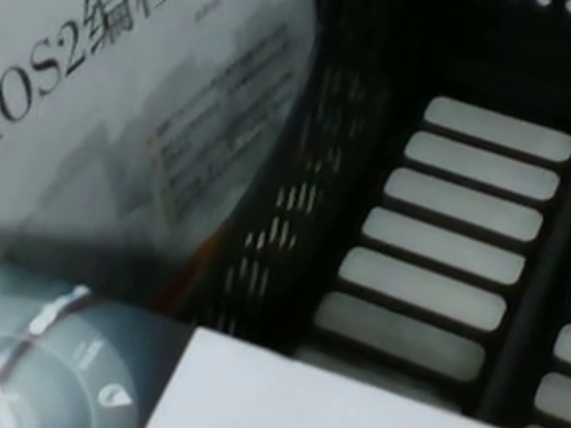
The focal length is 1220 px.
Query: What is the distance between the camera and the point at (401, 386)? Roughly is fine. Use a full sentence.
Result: The distance from the camera to the point at (401, 386) is 43 centimetres.
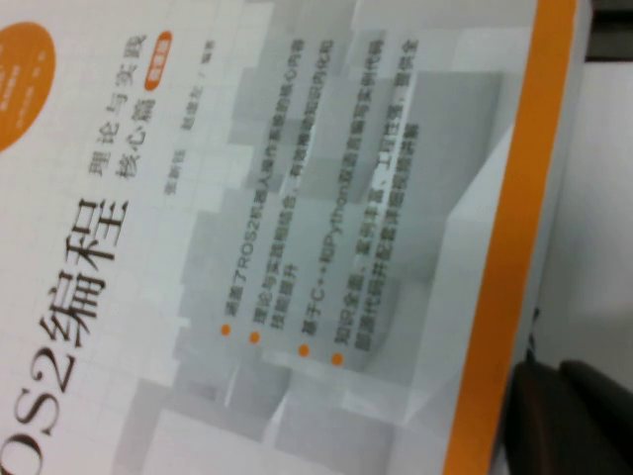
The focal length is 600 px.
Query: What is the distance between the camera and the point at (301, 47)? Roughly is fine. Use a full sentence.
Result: The distance from the camera to the point at (301, 47) is 15 centimetres.
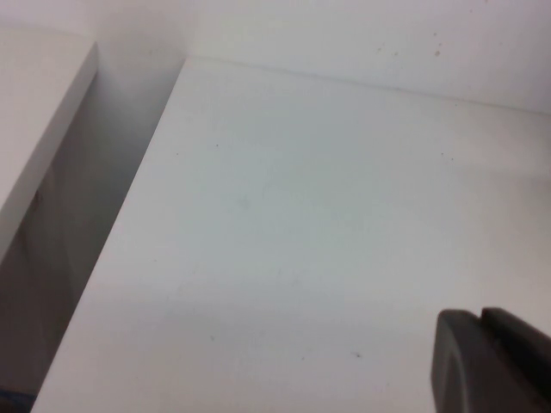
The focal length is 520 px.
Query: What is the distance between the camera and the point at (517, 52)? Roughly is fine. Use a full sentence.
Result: The distance from the camera to the point at (517, 52) is 56 centimetres.
